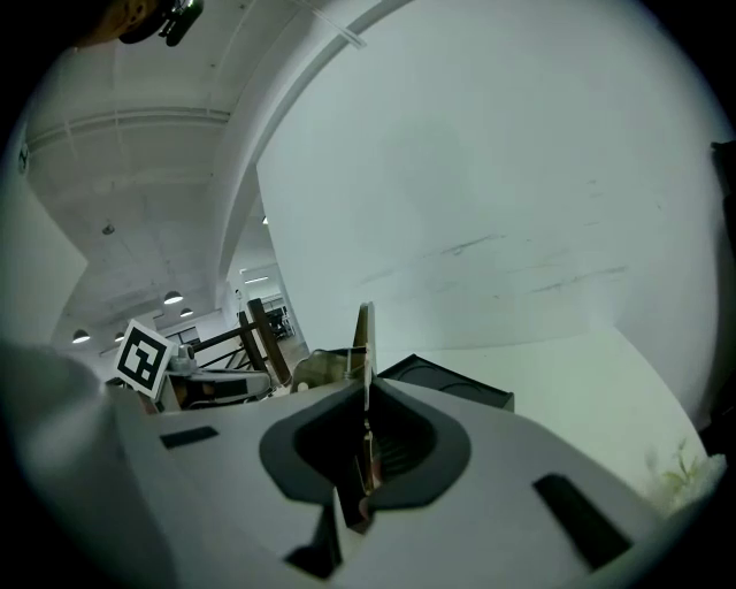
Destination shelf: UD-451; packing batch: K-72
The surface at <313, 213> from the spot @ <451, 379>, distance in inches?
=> 30.8
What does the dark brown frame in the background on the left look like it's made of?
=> Probably wood
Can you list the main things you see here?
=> Gripper, white wall, black tray, square marker, hanging lights, dark brown frame, pale flowers
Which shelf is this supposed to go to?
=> It should go to shelf UD-451.
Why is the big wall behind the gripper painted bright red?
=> It isn't red; it's white with some dark scuffs.
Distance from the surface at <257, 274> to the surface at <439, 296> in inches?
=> 193.1
